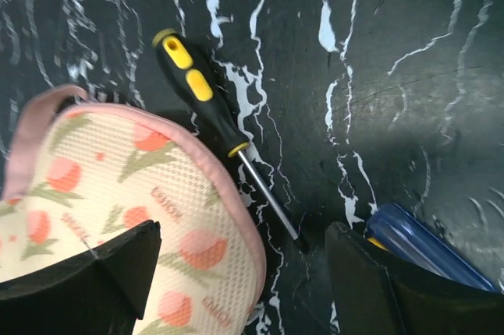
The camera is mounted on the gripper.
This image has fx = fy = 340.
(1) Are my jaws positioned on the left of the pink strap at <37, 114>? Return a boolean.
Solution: false
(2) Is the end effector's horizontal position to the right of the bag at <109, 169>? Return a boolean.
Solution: true
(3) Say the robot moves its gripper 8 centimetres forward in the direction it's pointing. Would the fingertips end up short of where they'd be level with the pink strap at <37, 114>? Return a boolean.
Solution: true
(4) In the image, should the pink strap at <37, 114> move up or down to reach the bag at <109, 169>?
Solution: down
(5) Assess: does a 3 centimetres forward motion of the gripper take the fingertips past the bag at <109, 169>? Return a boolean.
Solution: false
